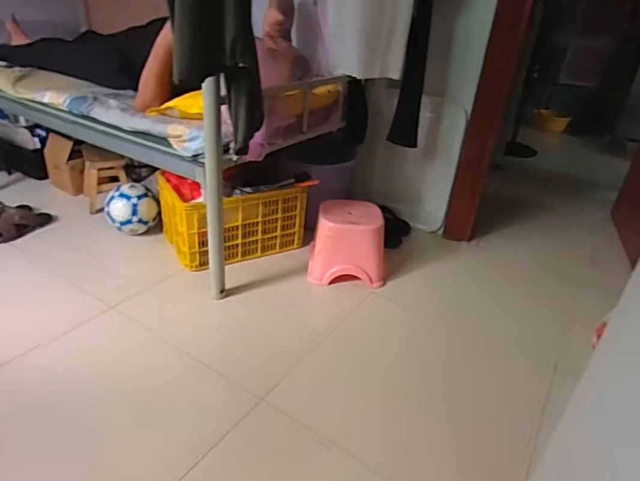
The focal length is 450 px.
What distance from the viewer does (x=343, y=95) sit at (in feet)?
5.408

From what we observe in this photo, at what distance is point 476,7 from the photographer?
5.038 ft

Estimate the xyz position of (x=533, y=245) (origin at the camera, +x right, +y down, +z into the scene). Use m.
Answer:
(0.848, 0.018, 1.795)

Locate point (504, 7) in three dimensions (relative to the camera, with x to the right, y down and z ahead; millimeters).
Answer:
(615, -775, 1505)

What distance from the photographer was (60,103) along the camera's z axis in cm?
160.7

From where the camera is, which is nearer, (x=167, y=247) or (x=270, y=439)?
(x=270, y=439)

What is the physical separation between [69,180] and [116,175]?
231 millimetres

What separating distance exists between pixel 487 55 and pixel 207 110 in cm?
101.6

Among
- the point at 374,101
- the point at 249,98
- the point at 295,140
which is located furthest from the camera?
the point at 374,101

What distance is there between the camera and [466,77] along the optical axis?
1.635 m

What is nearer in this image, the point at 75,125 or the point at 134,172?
the point at 75,125

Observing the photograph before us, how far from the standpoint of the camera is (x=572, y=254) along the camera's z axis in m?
1.752

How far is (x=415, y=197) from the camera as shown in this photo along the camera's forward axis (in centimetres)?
190.6

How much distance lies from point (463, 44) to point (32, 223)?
179.9 centimetres

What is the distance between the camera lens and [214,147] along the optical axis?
1.210 m

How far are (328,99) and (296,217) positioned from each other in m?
0.436

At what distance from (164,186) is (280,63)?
0.569 m

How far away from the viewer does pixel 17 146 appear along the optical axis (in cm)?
208.3

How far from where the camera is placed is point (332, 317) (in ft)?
5.000

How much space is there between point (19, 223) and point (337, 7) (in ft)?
4.818

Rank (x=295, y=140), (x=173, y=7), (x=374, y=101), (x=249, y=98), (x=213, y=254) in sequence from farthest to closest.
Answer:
(x=374, y=101), (x=295, y=140), (x=213, y=254), (x=249, y=98), (x=173, y=7)

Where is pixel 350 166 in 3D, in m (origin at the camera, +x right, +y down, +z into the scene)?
(0.130, -0.318, 1.936)

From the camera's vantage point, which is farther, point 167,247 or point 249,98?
point 167,247
